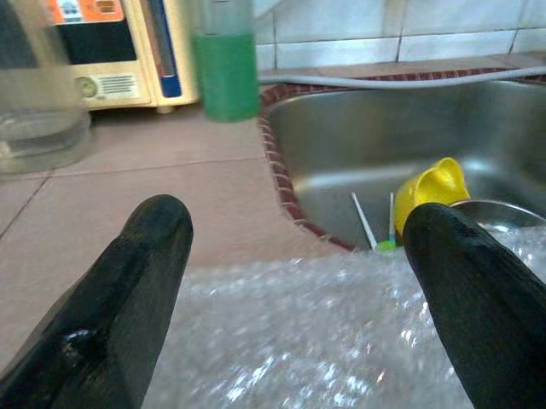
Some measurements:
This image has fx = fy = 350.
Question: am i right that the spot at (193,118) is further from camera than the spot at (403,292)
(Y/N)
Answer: Y.

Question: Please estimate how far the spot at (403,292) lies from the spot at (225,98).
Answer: 26.1cm.

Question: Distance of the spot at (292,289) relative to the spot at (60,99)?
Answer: 26.2cm.

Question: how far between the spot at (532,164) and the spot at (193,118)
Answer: 46.7cm.

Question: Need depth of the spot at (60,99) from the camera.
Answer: 28.6cm.

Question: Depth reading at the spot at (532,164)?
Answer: 47.7cm.

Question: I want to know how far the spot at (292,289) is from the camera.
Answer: 15.3cm.

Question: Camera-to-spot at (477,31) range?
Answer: 51.6cm.

